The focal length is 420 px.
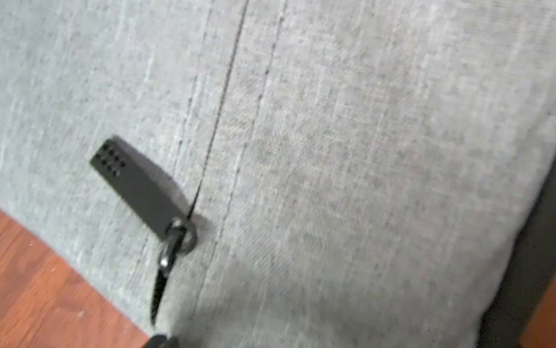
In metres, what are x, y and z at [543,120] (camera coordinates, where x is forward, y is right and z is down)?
(0.072, 0.049, -0.009)

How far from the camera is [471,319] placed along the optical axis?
84mm

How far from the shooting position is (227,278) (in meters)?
0.11

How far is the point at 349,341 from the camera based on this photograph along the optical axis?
0.10 meters

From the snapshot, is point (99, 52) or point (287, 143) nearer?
point (287, 143)

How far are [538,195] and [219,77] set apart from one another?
0.248 ft

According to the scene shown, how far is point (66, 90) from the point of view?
0.466 ft

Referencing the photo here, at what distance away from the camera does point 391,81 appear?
0.08m

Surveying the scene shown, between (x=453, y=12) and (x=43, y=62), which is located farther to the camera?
(x=43, y=62)

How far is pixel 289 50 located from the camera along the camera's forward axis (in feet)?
0.31

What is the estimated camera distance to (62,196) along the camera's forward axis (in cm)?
14.9

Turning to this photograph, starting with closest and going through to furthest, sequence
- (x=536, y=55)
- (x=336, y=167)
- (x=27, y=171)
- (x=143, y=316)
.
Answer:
(x=536, y=55)
(x=336, y=167)
(x=143, y=316)
(x=27, y=171)

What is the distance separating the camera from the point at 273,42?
0.317 feet

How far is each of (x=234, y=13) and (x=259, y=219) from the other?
0.05 meters

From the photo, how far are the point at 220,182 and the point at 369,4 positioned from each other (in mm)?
53

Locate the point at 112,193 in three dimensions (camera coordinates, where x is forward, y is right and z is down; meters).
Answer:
(0.132, -0.046, 0.004)

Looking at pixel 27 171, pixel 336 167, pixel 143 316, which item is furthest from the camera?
pixel 27 171

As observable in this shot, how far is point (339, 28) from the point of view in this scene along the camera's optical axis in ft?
0.29

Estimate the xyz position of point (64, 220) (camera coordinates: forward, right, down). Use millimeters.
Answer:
(150, -67, 13)

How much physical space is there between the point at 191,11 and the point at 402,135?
0.206 feet

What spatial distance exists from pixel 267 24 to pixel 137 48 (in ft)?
0.14

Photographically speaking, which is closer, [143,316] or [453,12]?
[453,12]

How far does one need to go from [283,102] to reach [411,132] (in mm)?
30
